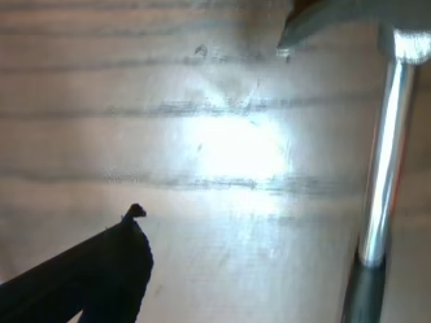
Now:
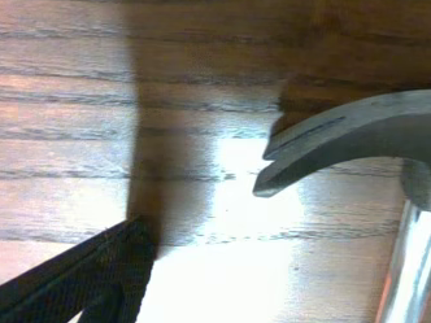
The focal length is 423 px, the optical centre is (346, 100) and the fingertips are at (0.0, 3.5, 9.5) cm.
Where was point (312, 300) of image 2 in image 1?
[325, 153]
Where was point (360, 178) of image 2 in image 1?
[356, 55]
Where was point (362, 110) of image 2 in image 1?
out of view
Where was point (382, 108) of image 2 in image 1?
out of view
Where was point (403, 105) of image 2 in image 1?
out of view
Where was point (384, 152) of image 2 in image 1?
[361, 17]
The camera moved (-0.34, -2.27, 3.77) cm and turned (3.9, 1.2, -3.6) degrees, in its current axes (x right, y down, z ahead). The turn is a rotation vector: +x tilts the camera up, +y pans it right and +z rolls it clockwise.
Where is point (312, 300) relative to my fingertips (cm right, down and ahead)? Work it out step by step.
In image 1: (325, 153)
Lens distortion: small
With the camera's turn undone = (325, 153) rotated by (-3.9, -1.2, 3.6) degrees = (312, 181)
Disparity in y = 181 − 300 = -119 px
Pixels from centre = 181 − 100 = 81 px
Depth = (focal length × move down − pixels from centre × move ahead) ÷ disparity = (423 × (-2.27) − 81 × 3.77) ÷ (-119) = (-960.21 − 305.37) ÷ (-119) = -1265.58 ÷ (-119) = 10.6 cm
Right of the camera = (x − centre x) × depth ÷ focal length = (312 − 346) × 10.6 ÷ 423 = -0.9 cm
Down from the camera = (y − centre y) × depth ÷ focal length = (300 − 100) × 10.6 ÷ 423 = 5.0 cm
Offset = (right, down, depth) − fingertips = (-0.9, 5.0, 10.6) − (0.0, 3.5, 9.5) = (-0.9, 1.5, 1.1) cm
Would closing now pinch that exact spot? no
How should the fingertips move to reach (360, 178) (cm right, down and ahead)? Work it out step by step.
In image 1: (356, 55)
Lens distortion: small
With the camera's turn undone = (356, 55) rotated by (-3.9, -1.2, 3.6) degrees = (349, 84)
Disparity in y = 84 − 178 = -94 px
Pixels from centre = 84 − 100 = -16 px
Depth = (focal length × move down − pixels from centre × move ahead) ÷ disparity = (423 × (-2.27) − (-16) × 3.77) ÷ (-94) = (-960.21 − (-60.32)) ÷ (-94) = -899.89 ÷ (-94) = 9.6 cm
Right of the camera = (x − centre x) × depth ÷ focal length = (360 − 346) × 9.6 ÷ 423 = 0.3 cm
Down from the camera = (y − centre y) × depth ÷ focal length = (178 − 100) × 9.6 ÷ 423 = 1.8 cm
Offset = (right, down, depth) − fingertips = (0.3, 1.8, 9.6) − (0.0, 3.5, 9.5) = (0.3, -1.7, 0.1) cm
Would closing now pinch that exact spot? maybe
